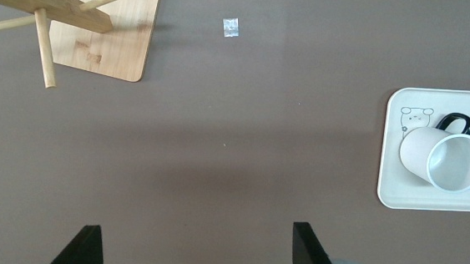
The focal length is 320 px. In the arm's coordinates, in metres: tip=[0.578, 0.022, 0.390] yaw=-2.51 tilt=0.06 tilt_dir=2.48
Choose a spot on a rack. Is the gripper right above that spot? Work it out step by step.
Rack: pixel (109, 29)
Going straight down, the gripper lands at: (210, 111)
Offset right in the image ~ -0.161 m
Offset up in the image ~ 0.140 m
Image right, in the arm's axes = (cos(yaw), sin(yaw)) = (cos(-2.51), sin(-2.51)) = (-0.807, -0.590)
Image up, in the arm's axes = (-sin(yaw), cos(yaw)) = (0.590, -0.807)
Move = offset right * image right + offset up * image up = -0.161 * (-0.807, -0.590) + 0.140 * (0.590, -0.807) = (0.213, -0.018) m
New position = tip + move = (0.578, 0.022) + (0.213, -0.018) = (0.791, 0.004) m
Length of the move = sqrt(0.213**2 + (-0.018)**2) = 0.214 m
Lined up (within 0.02 m)? 0.214 >= 0.02, so no
